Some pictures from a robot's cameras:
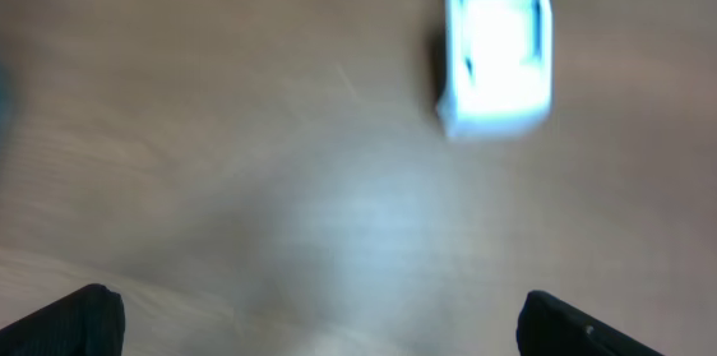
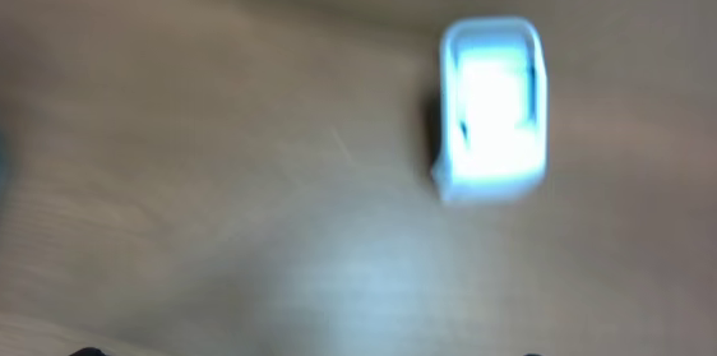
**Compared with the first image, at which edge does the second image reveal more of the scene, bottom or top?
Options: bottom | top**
top

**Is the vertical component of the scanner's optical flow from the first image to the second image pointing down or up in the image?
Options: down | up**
down

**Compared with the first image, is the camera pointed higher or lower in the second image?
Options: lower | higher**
higher

